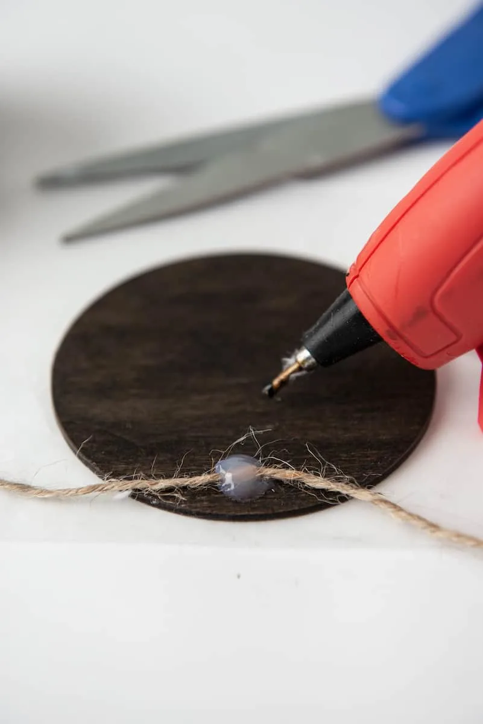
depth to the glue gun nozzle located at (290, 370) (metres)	0.215
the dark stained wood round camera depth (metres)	0.227
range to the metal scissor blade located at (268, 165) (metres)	0.281
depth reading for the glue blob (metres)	0.204
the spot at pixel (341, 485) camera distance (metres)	0.204
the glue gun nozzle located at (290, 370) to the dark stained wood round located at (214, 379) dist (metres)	0.019
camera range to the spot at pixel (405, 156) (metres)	0.294
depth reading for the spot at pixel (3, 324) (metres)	0.244
